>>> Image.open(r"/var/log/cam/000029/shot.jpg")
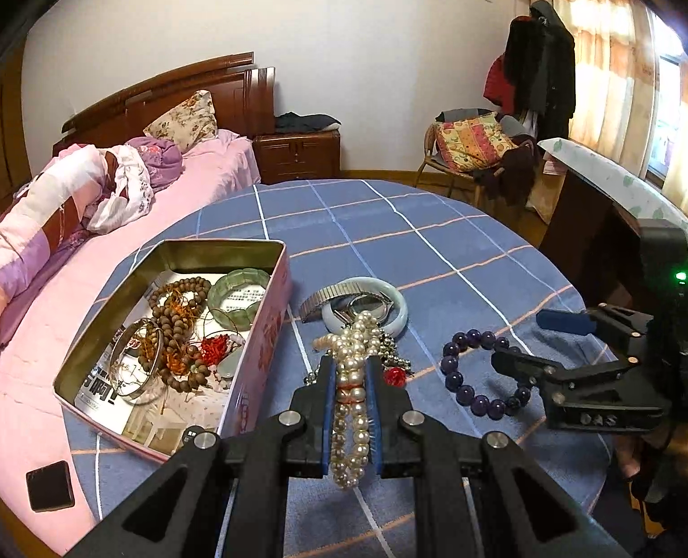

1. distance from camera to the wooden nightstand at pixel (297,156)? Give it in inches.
62.5
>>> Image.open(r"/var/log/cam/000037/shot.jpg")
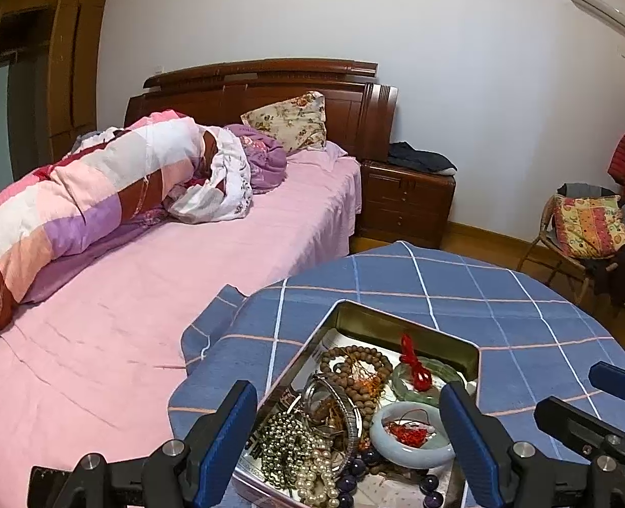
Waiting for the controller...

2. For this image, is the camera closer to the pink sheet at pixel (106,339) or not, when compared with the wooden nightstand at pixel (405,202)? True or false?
True.
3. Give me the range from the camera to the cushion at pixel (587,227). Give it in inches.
41.5
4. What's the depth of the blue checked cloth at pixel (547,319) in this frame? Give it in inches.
13.8
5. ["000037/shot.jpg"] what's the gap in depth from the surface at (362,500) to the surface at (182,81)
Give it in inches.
69.4
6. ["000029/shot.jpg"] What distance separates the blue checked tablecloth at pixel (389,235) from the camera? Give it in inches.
13.5
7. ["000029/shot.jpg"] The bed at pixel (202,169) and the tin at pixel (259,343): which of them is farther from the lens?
bed
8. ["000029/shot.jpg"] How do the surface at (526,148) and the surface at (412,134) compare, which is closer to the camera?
surface at (526,148)
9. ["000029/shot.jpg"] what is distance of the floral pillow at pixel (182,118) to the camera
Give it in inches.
49.4
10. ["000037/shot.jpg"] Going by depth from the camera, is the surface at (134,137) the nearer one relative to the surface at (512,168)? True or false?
True.
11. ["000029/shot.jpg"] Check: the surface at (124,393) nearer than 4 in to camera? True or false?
False.
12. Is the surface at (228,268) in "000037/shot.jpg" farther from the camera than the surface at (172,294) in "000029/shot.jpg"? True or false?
True.
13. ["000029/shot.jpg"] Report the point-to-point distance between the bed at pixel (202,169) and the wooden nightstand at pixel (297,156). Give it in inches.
26.3
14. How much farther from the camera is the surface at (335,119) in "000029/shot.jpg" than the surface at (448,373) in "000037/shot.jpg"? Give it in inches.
61.7
